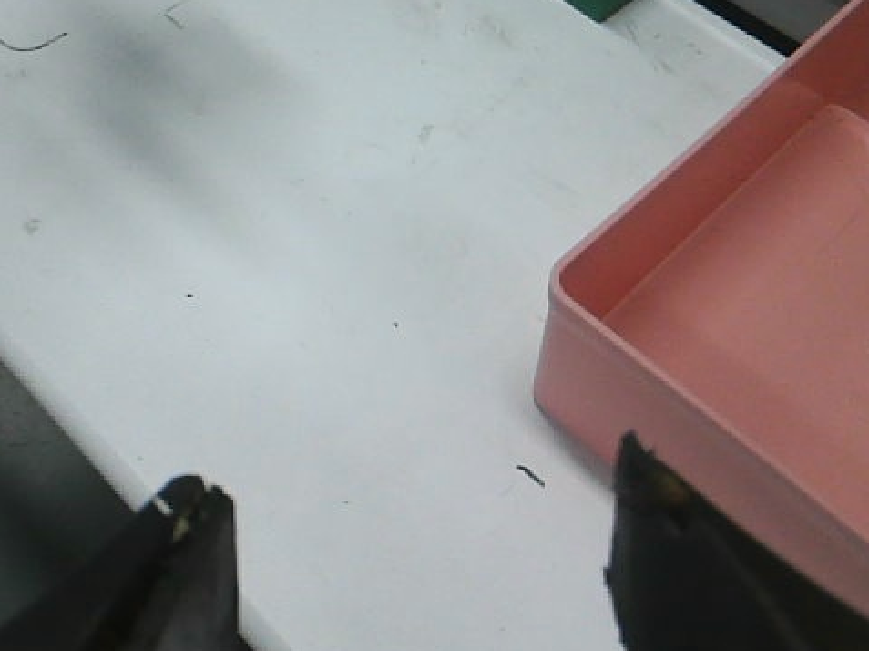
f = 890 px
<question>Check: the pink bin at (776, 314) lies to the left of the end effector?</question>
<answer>No.</answer>
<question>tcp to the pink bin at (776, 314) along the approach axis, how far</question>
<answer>Around 0.344 m.</answer>
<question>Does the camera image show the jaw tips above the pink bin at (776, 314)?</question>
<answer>No.</answer>
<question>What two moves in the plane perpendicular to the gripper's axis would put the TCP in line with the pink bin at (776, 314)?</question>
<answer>0.192 m right, 0.109 m down.</answer>
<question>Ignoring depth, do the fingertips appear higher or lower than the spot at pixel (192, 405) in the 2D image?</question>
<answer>Lower.</answer>
